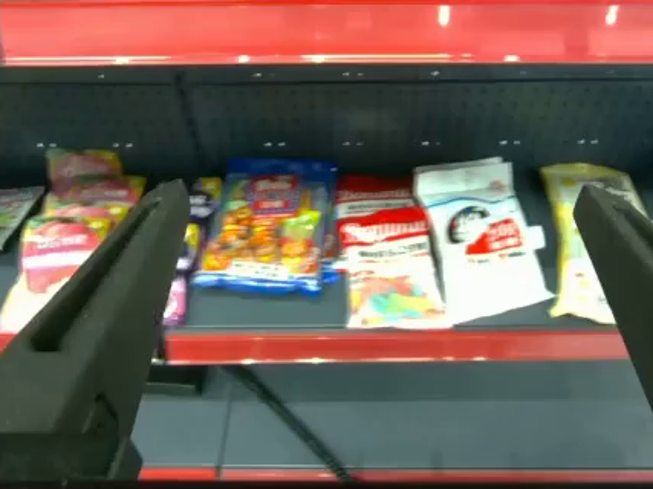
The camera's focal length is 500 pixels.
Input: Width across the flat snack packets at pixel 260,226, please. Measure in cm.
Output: 17.3
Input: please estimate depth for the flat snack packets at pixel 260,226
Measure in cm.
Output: 68.4
